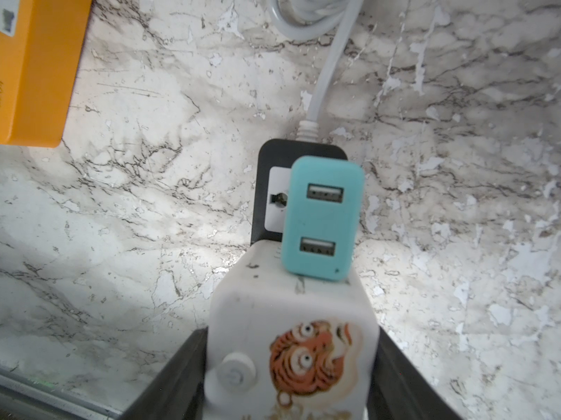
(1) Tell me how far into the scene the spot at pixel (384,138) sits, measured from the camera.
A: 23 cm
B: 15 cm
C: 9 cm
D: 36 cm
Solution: B
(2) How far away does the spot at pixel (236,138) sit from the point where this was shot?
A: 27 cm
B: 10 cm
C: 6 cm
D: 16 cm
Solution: D
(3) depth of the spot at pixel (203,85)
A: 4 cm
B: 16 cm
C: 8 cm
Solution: B
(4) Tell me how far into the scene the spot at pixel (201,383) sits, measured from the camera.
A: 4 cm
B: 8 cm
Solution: B
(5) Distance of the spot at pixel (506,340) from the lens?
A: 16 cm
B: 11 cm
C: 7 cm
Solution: A
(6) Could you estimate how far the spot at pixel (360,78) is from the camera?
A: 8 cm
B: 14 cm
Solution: B
